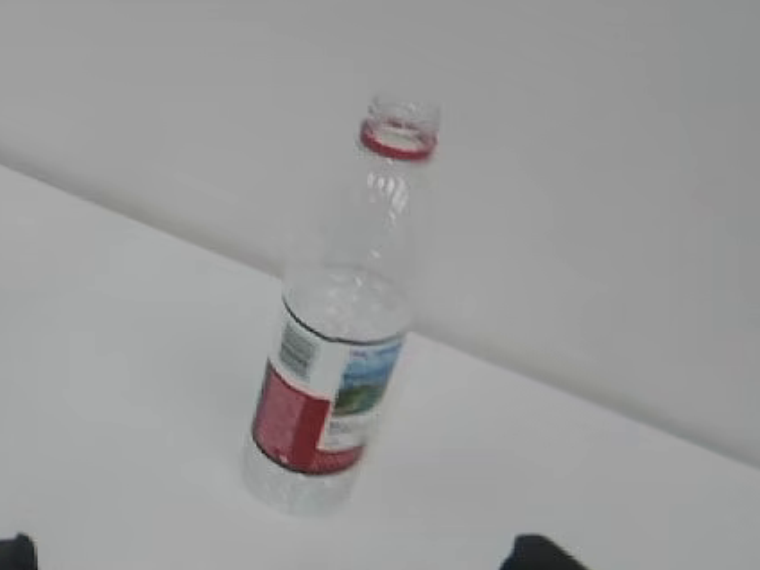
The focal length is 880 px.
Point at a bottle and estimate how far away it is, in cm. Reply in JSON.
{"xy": [345, 323], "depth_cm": 39.4}
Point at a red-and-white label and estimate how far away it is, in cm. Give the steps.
Pixel: (325, 386)
Edge pixels: (266, 378), (378, 412)
Size in pixels = √((378 - 266)² + (412 - 378)²) = 117 px
True size ≈ 5.7 cm
Depth = focal length · true size / size in pixels = 880 · 5.7 / 117 = 42.9 cm
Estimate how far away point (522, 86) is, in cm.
52.9
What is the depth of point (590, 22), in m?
0.496
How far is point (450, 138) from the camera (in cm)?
56.5
